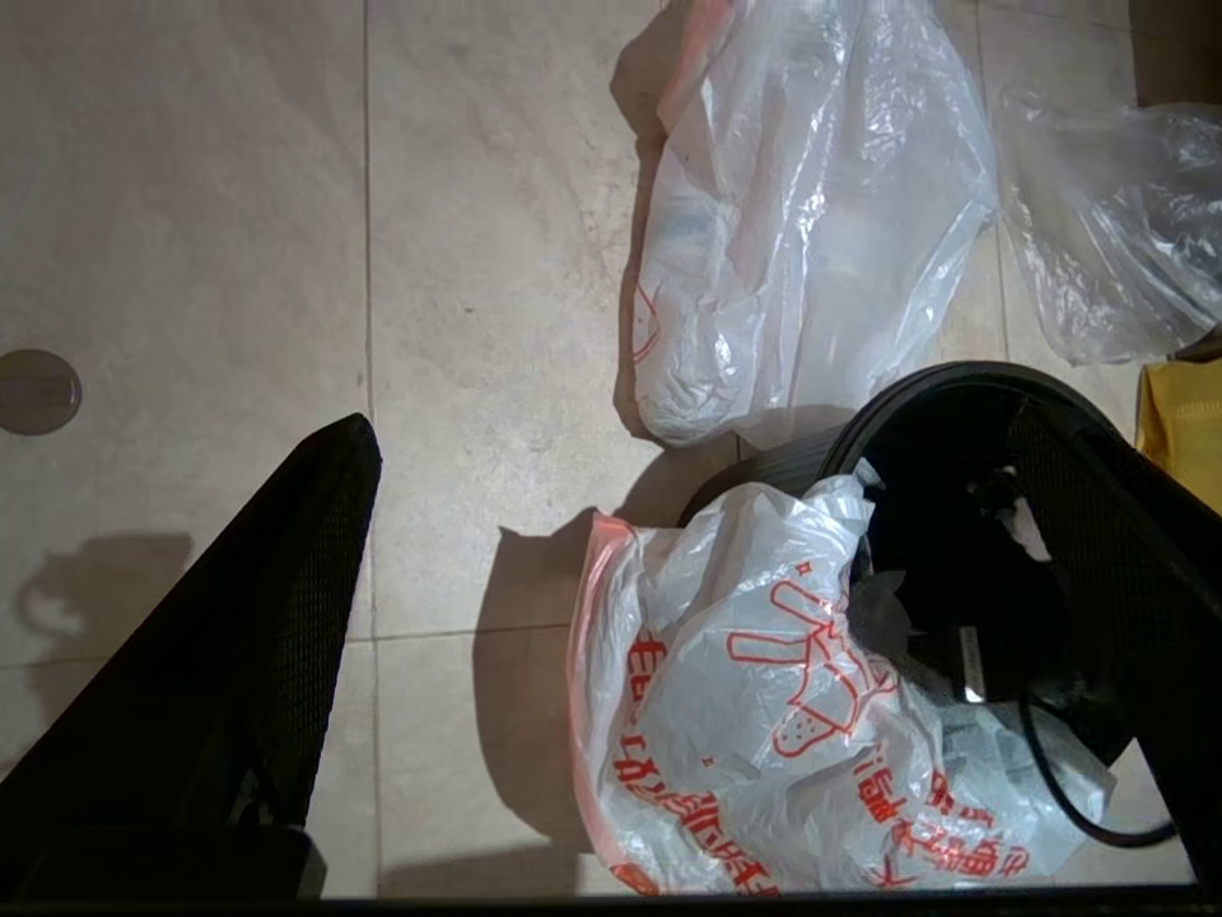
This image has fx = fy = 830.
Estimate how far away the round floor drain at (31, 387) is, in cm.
57.3
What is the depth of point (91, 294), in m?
0.573
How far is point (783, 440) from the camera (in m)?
0.675
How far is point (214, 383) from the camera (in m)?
0.594
